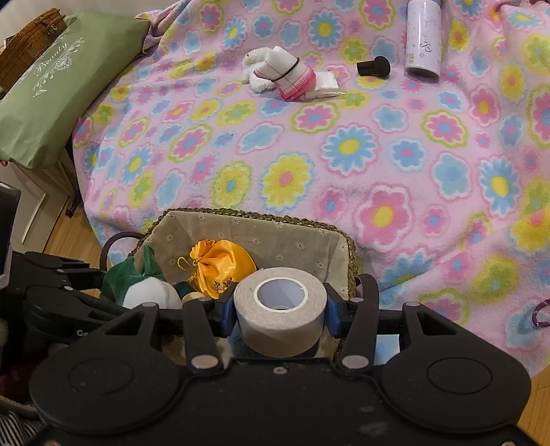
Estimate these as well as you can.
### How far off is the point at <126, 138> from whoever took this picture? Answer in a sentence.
Looking through the camera, the point at <126, 138> is about 407 millimetres away.

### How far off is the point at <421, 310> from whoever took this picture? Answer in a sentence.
Looking through the camera, the point at <421, 310> is about 80 millimetres away.

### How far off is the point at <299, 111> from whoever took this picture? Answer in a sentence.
Looking through the camera, the point at <299, 111> is about 344 millimetres away.

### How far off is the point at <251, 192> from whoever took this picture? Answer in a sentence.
Looking through the camera, the point at <251, 192> is about 284 millimetres away.

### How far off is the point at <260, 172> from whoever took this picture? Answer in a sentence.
Looking through the camera, the point at <260, 172> is about 289 millimetres away.

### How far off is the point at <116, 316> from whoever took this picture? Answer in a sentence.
Looking through the camera, the point at <116, 316> is about 135 millimetres away.

